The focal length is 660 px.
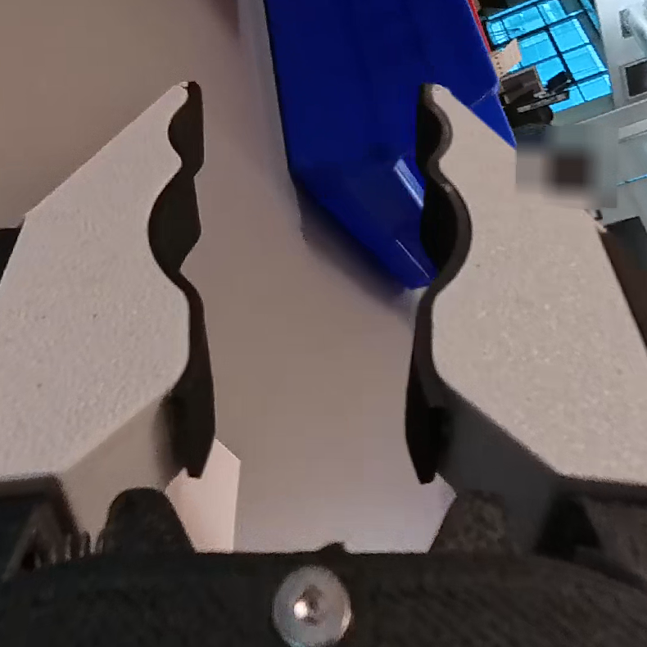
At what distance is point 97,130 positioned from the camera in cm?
16.5

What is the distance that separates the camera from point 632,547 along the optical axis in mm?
65

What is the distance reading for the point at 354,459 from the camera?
0.936 ft

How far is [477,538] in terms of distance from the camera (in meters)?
0.06

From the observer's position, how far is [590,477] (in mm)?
69
